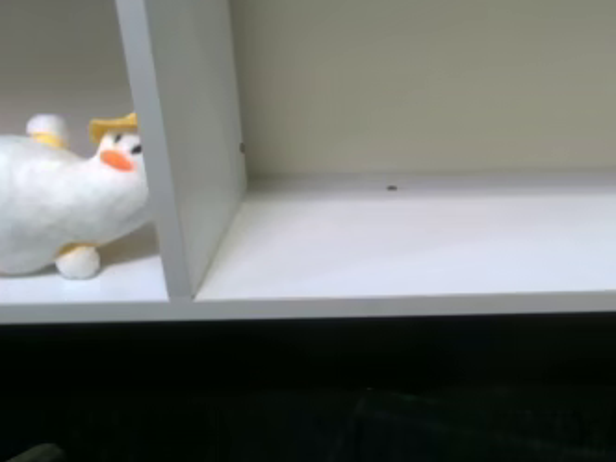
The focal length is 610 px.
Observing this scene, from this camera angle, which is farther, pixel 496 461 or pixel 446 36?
pixel 446 36

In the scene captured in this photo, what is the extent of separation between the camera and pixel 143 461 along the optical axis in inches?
13.10

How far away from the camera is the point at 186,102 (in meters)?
0.326

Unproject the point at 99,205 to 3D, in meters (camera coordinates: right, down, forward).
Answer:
(-0.111, -0.013, 0.341)

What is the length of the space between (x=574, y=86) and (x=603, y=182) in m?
0.076

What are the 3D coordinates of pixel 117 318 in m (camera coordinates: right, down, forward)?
(-0.099, 0.047, 0.329)

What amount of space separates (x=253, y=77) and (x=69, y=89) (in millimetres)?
130

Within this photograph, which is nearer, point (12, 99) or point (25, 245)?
point (25, 245)

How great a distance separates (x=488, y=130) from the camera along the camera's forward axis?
1.522ft

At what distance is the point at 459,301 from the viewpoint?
1.024ft

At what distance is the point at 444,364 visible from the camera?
0.384 m

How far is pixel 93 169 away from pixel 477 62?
0.902ft

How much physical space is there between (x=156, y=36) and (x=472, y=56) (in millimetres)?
246

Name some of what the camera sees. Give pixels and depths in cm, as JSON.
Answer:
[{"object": "white shelf", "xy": [551, 242], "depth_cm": 36.0}]

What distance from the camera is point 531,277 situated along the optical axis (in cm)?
32.1

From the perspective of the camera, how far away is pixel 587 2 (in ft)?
1.384

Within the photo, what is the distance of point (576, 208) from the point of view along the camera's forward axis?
40.2 centimetres
